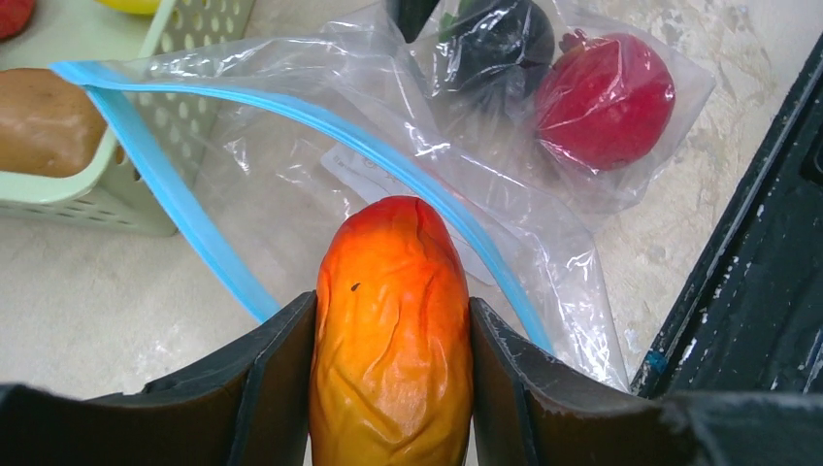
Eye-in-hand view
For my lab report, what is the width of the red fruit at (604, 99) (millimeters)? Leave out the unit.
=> 69
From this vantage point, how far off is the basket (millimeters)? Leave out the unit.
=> 171
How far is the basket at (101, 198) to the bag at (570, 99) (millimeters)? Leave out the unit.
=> 225
